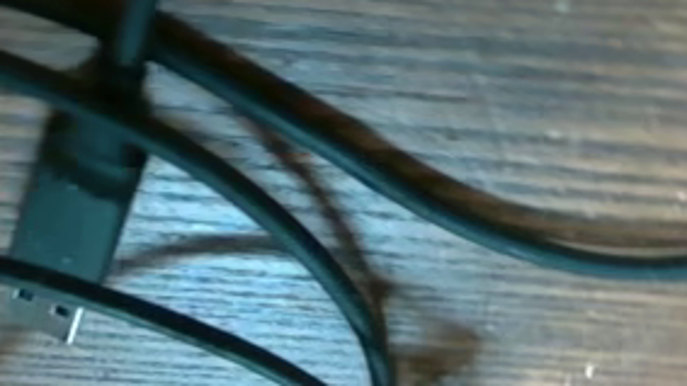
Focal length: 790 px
<question>Seen from the camera, which is farther off, the spot at [622, 69] or the spot at [659, 375]?
(A) the spot at [659, 375]
(B) the spot at [622, 69]</question>
<answer>A</answer>
<question>For this image, determine the depth of the spot at [309, 350].
(A) 13 cm
(B) 6 cm</question>
<answer>A</answer>
<question>Tell me the distance between the camera and the spot at [25, 229].
(A) 42 cm
(B) 11 cm
(C) 81 cm
(D) 22 cm</question>
<answer>B</answer>
<question>If you measured from the camera, would the spot at [71, 217] or the spot at [394, 384] be closer?
(A) the spot at [394, 384]
(B) the spot at [71, 217]</question>
<answer>B</answer>
